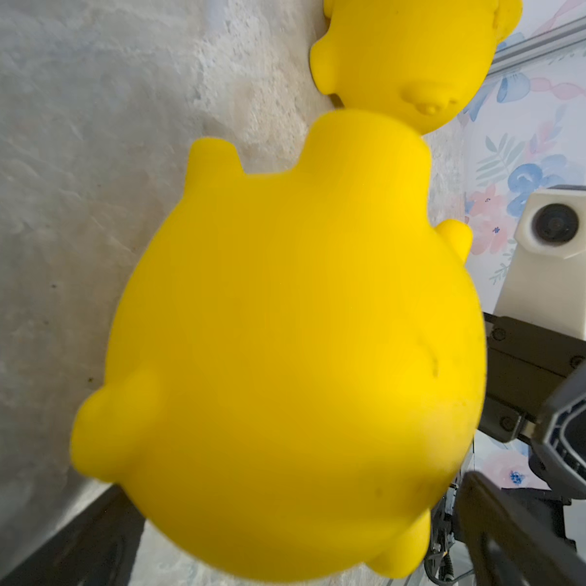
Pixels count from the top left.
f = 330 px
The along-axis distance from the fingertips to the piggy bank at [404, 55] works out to 14.8 centimeters.
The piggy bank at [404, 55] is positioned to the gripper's right.
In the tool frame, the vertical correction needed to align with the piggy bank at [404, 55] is 11.8 centimeters up.
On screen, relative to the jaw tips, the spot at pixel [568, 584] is lower.
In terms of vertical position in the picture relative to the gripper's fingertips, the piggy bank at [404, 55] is further up.
